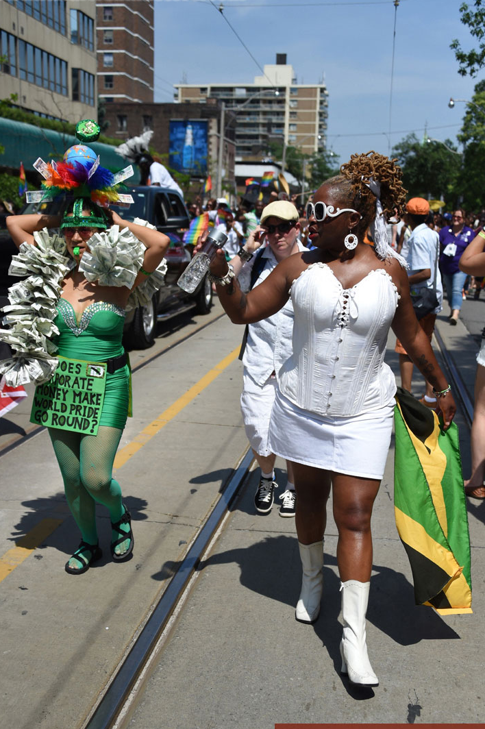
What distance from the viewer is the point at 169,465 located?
18.6 ft

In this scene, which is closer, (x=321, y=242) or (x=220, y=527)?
(x=321, y=242)

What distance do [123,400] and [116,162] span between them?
28.4 metres

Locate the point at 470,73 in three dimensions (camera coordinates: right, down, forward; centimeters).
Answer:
(538, -687, 1827)

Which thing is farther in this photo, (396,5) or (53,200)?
(396,5)

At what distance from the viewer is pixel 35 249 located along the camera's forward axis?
12.2 feet

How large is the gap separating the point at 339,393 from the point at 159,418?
13.3ft

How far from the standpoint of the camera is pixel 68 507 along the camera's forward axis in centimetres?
488

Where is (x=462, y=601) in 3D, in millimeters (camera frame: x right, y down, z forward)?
(984, 1061, 3410)

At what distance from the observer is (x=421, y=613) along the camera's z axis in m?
3.68

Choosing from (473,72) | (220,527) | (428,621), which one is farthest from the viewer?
(473,72)

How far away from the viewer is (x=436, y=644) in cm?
340

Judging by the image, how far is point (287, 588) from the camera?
3.86m

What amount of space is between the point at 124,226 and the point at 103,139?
43.6 m

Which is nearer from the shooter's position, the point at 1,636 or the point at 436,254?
the point at 1,636

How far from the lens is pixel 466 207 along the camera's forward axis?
55.9 meters

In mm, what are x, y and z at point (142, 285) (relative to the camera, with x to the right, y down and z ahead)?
(-537, -423, 4091)

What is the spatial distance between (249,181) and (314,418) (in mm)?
11943

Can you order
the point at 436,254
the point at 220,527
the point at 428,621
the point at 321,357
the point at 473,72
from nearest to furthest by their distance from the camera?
1. the point at 321,357
2. the point at 428,621
3. the point at 220,527
4. the point at 436,254
5. the point at 473,72

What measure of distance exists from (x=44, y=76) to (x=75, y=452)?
4298 centimetres

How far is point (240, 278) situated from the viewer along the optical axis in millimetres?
4533

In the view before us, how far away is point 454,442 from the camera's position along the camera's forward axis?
3512 mm

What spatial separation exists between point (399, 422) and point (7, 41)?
38744mm
